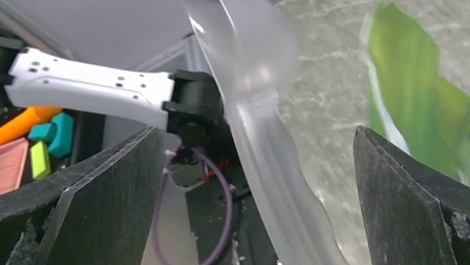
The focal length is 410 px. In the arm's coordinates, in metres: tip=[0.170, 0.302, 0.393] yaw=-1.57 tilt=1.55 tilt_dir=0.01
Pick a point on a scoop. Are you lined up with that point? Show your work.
Scoop: at (260, 140)
Going straight down, the gripper lands at: (293, 175)
Offset right in the picture: about -0.011 m
Offset up in the picture: about 0.014 m
Picture right, in the arm's axes = (cos(yaw), sin(yaw)) = (cos(-1.57), sin(-1.57)) = (0.001, -1.000)
Picture up, in the arm's axes = (-sin(yaw), cos(yaw)) = (1.000, 0.001)
Move = offset right * picture right + offset up * picture up = -0.011 * (0.001, -1.000) + 0.014 * (1.000, 0.001) = (0.014, 0.011) m
Goal = tip + move = (0.170, 0.302) + (0.014, 0.011) = (0.184, 0.313) m
Distance to move = sqrt(0.014^2 + 0.011^2) = 0.018 m
Lined up (within 0.02 m)? 0.018 < 0.02, so yes
